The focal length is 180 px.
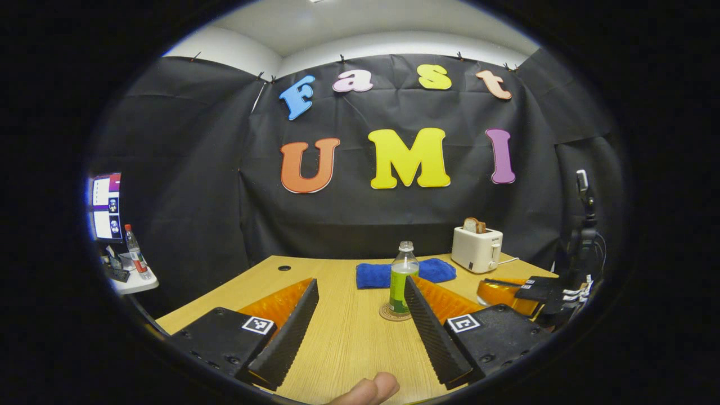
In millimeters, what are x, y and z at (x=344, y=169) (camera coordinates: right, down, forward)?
(-64, -171, 735)

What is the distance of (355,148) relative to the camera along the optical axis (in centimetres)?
73.2

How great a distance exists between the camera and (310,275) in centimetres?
55.8

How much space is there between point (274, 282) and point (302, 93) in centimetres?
106.3

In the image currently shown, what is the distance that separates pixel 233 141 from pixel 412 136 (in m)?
0.897

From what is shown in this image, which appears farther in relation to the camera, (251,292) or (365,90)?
(365,90)

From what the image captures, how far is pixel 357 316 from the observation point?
33.3 centimetres

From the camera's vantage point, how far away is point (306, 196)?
2.473ft

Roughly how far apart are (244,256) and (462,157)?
1164 mm

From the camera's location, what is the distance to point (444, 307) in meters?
0.087

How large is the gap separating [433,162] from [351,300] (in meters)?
0.638

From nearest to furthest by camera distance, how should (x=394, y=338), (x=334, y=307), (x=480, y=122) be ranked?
(x=394, y=338)
(x=334, y=307)
(x=480, y=122)

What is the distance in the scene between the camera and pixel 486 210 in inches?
24.71

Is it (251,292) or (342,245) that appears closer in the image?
(251,292)

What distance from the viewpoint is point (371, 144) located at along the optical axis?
2.342 ft

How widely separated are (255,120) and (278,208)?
2.059 ft

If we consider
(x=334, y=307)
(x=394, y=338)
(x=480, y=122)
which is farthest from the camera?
(x=480, y=122)

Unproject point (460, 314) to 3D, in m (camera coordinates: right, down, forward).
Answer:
(0.061, 0.075, 0.075)

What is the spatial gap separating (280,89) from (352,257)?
1.199 m

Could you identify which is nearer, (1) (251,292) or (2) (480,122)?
(1) (251,292)

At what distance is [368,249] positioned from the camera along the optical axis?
0.724 metres

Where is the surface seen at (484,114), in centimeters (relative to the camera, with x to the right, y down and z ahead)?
(61.8, -50.9, 61.3)

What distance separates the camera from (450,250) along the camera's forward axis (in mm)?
693
